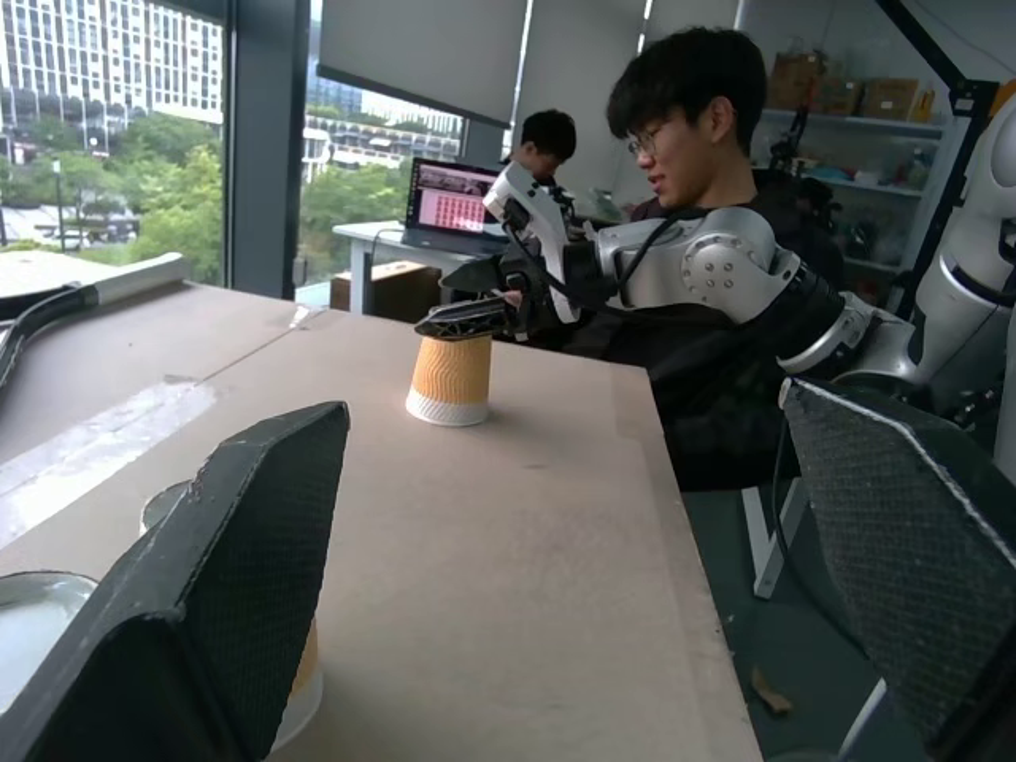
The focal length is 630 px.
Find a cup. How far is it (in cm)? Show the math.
Pixel: (450, 389)
Opposite edges: (445, 424), (450, 342)
Span in pixels = √((450 - 445)² + (424 - 342)²) = 82 px
Real span ≈ 6.3 cm
Distance = focal length · real span / span in pixels = 630 · 6.3 / 82 = 48.4 cm
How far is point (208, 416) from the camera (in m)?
0.434
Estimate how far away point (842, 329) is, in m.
0.423
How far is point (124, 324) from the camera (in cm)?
56.0
